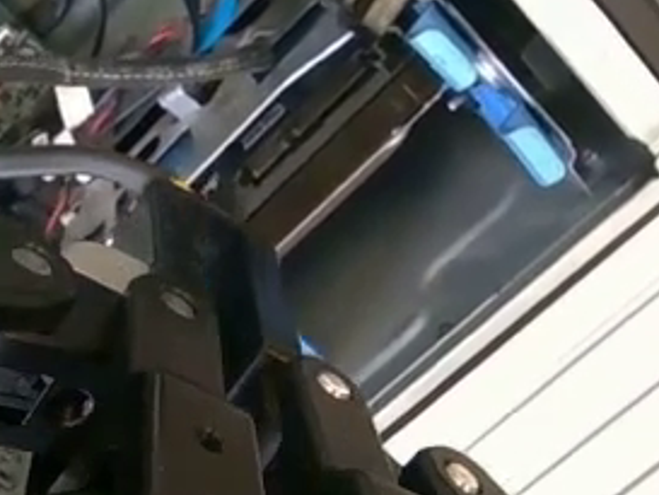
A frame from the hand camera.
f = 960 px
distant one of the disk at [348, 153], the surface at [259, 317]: The disk at [348, 153].
